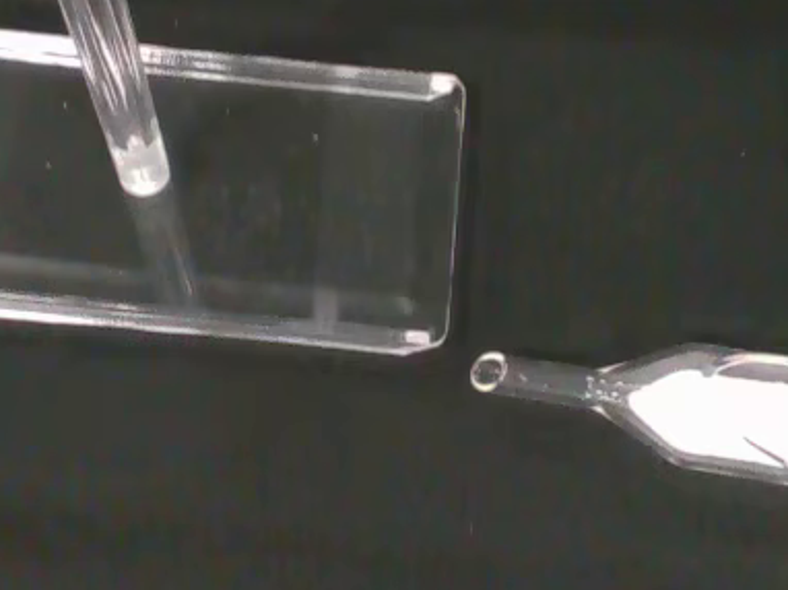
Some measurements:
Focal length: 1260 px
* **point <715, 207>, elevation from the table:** 0.0cm.
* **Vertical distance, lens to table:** 36.1cm.
